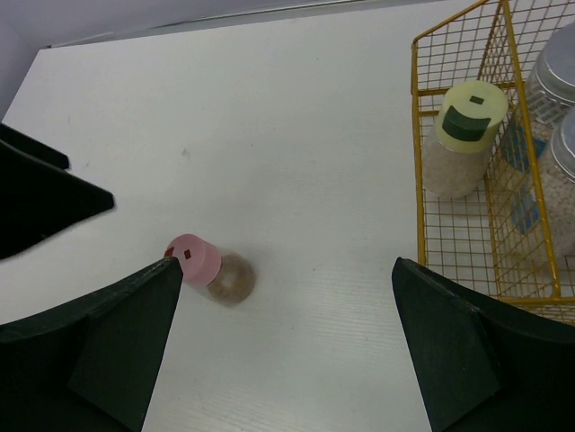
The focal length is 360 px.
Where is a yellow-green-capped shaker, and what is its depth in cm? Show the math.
Pixel: (462, 135)
Endpoints: (432, 128), (491, 149)
Apparent span = sqrt((491 - 432)^2 + (149 - 128)^2) = 63 px
Actual span ≈ 4.8 cm
Distance from the camera = focal length * actual span / apparent span = 360 * 4.8 / 63 = 27.4 cm
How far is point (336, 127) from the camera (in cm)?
46.8
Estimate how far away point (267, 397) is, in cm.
36.7
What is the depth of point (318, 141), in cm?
46.8
